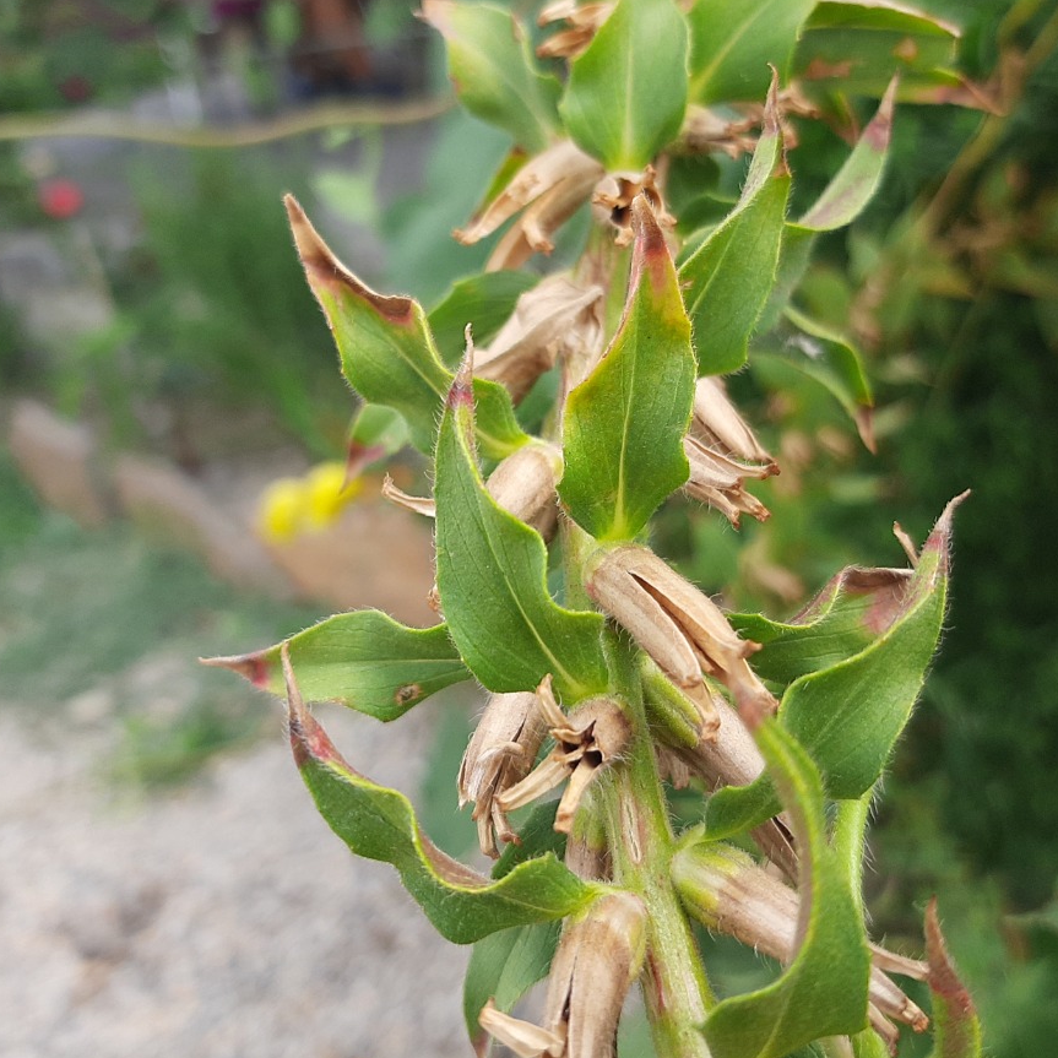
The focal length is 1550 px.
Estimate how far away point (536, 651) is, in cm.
15.7
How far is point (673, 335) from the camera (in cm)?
15.4
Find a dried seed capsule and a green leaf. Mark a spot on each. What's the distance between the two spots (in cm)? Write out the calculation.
Dried seed capsule: pixel (676, 624), depth ≈ 15.6 cm
Green leaf: pixel (502, 578), depth ≈ 15.2 cm
Difference across the image ≈ 1.8 cm
Depth difference = 15.6 − 15.2 = 0.4 cm
Total distance = √(difference across the image² + depth difference²) = √(1.8² + 0.4²) = 1.8 cm
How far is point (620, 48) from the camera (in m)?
0.210
